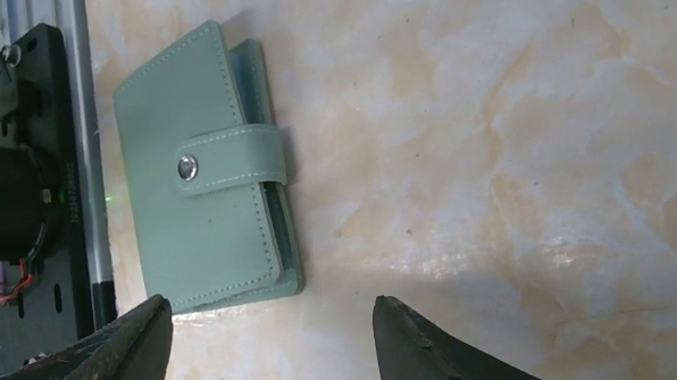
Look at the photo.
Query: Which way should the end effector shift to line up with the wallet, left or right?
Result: Left.
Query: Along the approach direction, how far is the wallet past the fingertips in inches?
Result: About 3 inches along the axis.
